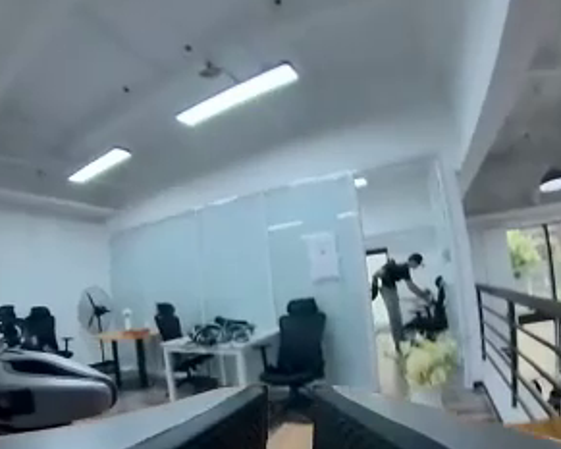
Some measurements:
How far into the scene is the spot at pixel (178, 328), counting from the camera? Somewhere near 3038 millimeters.
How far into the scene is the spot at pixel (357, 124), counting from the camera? Somewhere near 3275 millimeters.
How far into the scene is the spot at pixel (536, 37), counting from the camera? Somewhere near 971 millimeters.
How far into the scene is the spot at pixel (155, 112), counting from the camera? Somewhere near 3664 millimeters.
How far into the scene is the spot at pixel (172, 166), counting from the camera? Somewhere near 4466 millimeters.
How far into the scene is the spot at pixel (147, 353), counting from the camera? Somewhere near 3949 millimeters.
